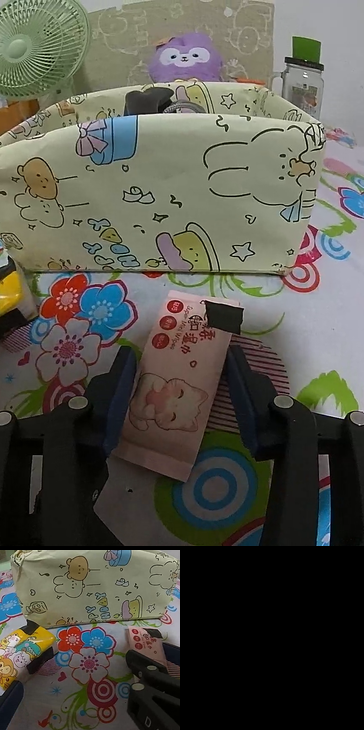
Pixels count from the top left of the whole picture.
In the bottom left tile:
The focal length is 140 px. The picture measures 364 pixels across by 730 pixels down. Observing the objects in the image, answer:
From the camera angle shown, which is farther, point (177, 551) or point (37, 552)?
point (177, 551)

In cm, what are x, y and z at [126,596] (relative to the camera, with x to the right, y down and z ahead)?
(4.3, -5.0, 14.8)

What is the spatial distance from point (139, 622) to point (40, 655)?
141mm

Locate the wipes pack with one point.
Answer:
(146,644)

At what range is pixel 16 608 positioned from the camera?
0.20m

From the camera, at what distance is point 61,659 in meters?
0.14

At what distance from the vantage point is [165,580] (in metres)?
0.14

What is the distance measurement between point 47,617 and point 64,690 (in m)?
0.08

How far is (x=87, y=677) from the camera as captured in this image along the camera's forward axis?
12.8 centimetres

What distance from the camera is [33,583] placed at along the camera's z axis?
11.0 cm

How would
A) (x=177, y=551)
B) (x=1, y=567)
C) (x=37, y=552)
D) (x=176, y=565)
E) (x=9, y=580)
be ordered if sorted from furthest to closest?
(x=177, y=551) > (x=1, y=567) > (x=9, y=580) > (x=176, y=565) > (x=37, y=552)

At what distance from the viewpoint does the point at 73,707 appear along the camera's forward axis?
108 mm

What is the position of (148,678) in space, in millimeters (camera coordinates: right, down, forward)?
(37, 24, 78)

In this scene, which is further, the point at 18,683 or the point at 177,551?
the point at 177,551

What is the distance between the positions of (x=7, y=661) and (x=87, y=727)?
0.09m

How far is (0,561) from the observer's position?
375 mm

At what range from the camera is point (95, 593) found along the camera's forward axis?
0.14m

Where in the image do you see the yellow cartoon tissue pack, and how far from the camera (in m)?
(17, 655), 0.109 m

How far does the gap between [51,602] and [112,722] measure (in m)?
0.13
